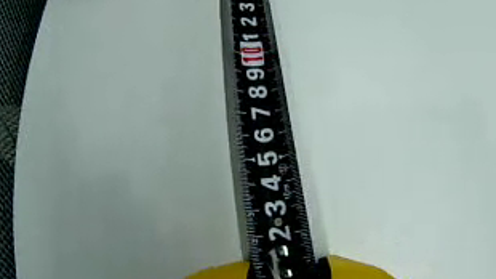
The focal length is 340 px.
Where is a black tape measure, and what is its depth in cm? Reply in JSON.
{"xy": [264, 162], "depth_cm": 12.3}
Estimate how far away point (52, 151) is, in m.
0.144
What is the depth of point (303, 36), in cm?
17.3
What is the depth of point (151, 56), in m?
0.169
